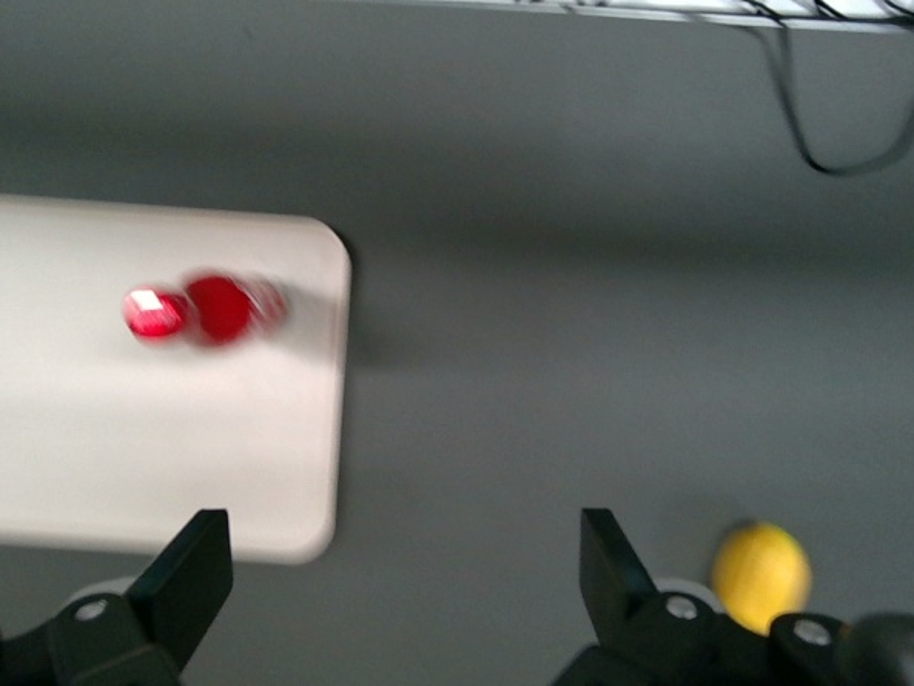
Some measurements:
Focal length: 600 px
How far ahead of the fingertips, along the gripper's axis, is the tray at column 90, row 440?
Approximately 305 mm.
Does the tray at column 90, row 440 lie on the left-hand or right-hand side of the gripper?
Left.
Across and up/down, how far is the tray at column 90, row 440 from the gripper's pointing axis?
Left by 267 mm, down by 85 mm.
